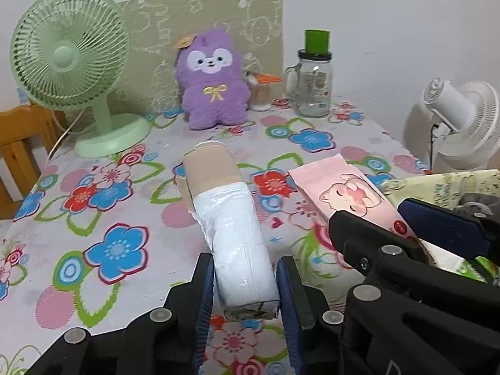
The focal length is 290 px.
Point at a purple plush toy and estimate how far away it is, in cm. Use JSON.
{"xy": [211, 79], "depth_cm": 52.5}
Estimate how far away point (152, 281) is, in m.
0.276
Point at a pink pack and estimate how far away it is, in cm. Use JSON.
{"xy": [334, 185], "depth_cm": 14.6}
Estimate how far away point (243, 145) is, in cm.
49.6
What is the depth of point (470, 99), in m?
0.606
